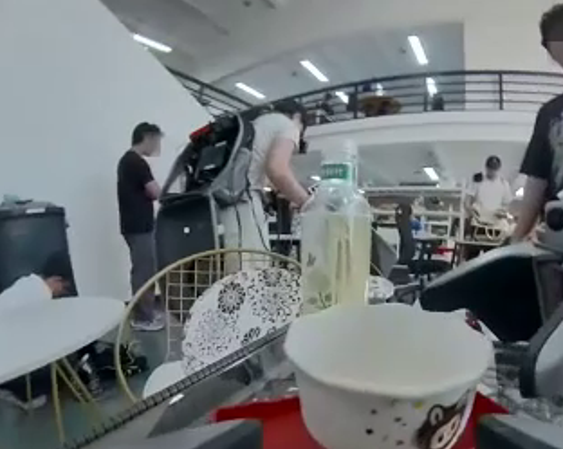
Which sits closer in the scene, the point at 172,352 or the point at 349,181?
the point at 349,181

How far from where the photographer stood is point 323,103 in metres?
5.262

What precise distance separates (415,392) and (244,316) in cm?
69.8

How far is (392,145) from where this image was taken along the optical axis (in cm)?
424.1

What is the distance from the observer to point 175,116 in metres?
3.251

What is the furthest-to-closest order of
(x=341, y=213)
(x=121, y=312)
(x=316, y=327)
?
1. (x=121, y=312)
2. (x=341, y=213)
3. (x=316, y=327)

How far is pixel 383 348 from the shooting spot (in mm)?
116

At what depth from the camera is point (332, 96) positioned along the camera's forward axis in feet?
17.024

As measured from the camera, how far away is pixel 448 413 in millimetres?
80

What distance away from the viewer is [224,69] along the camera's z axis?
21.848 feet

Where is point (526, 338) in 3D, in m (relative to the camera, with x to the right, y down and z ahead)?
(0.186, 0.083, 0.141)

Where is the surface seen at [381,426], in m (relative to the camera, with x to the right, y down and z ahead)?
(0.037, 0.083, 0.086)

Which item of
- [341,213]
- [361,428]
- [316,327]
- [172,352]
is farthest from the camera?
[172,352]

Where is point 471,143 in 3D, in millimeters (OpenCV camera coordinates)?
(2769, -1389, 3493)

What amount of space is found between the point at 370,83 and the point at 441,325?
5408 mm

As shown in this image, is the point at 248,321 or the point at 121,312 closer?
the point at 121,312

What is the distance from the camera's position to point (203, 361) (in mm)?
639

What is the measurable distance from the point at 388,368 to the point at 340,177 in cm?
24.4

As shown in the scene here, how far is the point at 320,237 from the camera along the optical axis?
307mm

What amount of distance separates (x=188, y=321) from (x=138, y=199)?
197.3cm

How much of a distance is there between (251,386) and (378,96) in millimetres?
5219

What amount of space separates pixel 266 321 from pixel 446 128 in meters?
4.174

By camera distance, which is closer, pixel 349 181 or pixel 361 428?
pixel 361 428
